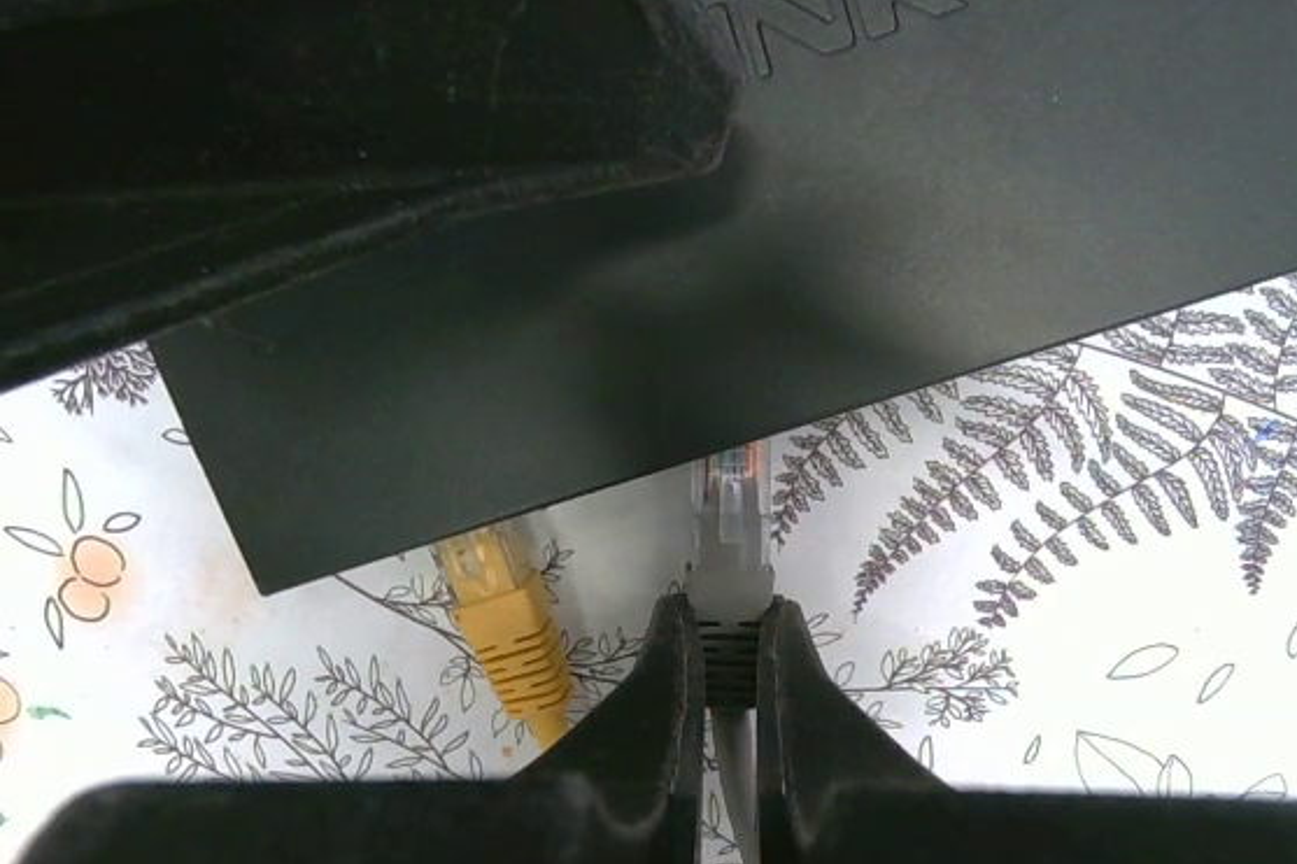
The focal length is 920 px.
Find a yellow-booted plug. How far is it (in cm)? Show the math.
Pixel: (504, 618)
Opposite edges: (474, 651), (554, 625)
Span in pixels = √((554 − 474)² + (651 − 625)²) = 84 px
True span ≈ 1.3 cm
Distance from the camera = focal length × true span / span in pixels = 920 × 1.3 / 84 = 14.2 cm
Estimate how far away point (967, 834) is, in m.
0.034
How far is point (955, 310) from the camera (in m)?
0.121
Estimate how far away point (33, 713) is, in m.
0.166
